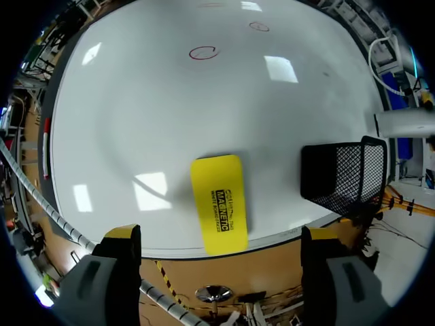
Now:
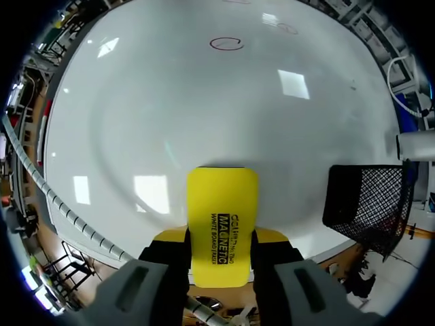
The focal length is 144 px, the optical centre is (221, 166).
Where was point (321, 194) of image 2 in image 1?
[295, 171]
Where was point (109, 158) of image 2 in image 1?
[119, 161]
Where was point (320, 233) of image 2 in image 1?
[303, 206]
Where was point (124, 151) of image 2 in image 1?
[130, 153]
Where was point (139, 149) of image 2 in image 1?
[143, 150]
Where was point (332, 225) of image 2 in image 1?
[310, 199]
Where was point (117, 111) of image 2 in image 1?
[120, 122]
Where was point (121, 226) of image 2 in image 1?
[134, 215]
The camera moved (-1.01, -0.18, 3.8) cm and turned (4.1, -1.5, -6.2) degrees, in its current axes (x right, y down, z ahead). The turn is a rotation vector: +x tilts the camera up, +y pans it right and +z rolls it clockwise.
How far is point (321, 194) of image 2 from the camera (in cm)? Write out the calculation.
Same point in image 1: (295, 171)
Lens distortion: too large to triangulate
Depth ≈ 12.6 cm
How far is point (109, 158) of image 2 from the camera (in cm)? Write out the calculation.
Same point in image 1: (119, 161)
Lens distortion: too large to triangulate
Depth ≈ 11.6 cm
